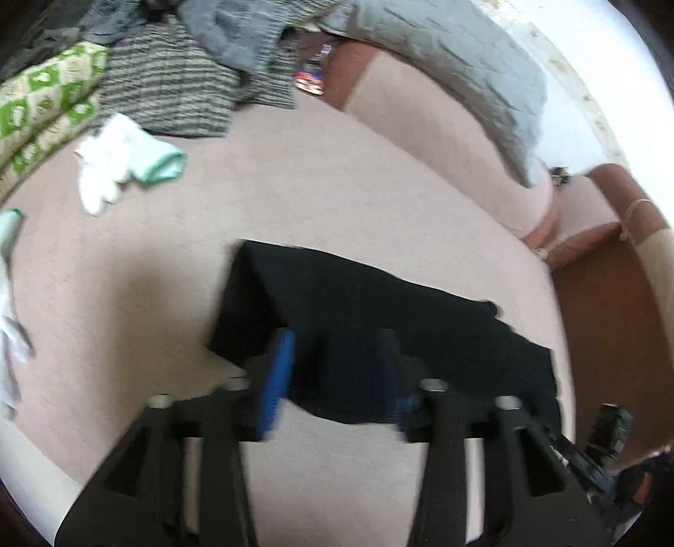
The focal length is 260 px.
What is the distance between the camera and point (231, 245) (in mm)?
222

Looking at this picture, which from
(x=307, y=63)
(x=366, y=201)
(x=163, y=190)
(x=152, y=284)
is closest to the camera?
(x=152, y=284)

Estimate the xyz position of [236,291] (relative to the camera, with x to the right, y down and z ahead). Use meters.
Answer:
(-0.077, 0.013, 0.197)

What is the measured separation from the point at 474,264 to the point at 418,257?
14.5 cm

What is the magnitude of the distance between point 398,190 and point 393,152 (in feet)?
0.451

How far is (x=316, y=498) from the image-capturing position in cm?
14.4

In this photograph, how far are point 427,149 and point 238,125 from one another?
42.6 cm

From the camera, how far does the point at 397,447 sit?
0.630 ft

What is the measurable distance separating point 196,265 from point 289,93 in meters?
0.396

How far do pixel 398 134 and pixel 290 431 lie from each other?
1.945ft

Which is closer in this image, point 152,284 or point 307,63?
point 152,284

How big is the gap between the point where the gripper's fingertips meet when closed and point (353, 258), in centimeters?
16.0

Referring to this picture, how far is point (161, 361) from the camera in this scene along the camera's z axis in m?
0.147

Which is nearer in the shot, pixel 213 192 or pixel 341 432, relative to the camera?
pixel 341 432

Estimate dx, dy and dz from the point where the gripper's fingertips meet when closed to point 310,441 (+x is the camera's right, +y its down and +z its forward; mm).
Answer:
(-17, 91, 36)

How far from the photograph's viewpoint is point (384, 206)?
0.358m

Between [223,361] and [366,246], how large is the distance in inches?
7.86

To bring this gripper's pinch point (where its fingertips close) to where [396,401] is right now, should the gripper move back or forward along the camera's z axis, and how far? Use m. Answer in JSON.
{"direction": "back", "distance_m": 0.059}

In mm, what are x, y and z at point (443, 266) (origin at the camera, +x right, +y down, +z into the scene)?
(160, -13, 353)

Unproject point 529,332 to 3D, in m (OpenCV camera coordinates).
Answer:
(0.388, 0.113, 0.398)

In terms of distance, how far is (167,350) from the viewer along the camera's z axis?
15.3cm

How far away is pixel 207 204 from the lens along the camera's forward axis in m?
0.229

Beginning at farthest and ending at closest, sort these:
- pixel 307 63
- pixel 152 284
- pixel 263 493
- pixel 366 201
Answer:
pixel 307 63, pixel 366 201, pixel 152 284, pixel 263 493

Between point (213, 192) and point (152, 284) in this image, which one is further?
point (213, 192)

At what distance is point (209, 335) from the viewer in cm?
17.5

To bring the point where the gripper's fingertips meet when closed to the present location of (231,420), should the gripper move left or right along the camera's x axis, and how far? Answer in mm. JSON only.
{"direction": "left", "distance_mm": 28}

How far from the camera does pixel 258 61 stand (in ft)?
0.840
